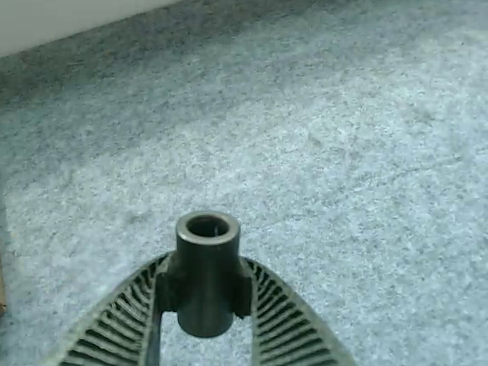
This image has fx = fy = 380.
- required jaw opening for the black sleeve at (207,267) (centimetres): 2
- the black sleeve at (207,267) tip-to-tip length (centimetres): 4
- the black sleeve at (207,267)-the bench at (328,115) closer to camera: black sleeve
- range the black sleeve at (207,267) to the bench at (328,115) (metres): 0.20
